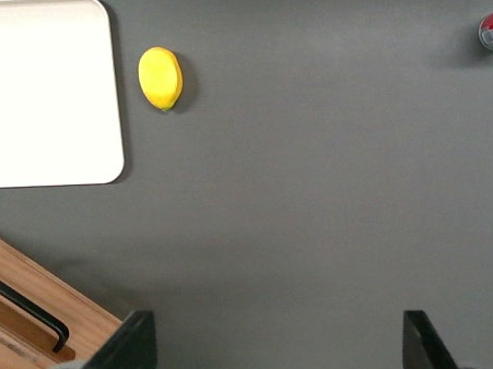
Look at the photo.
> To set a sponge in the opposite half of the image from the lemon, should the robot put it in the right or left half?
Right.
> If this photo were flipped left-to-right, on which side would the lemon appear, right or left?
Right.
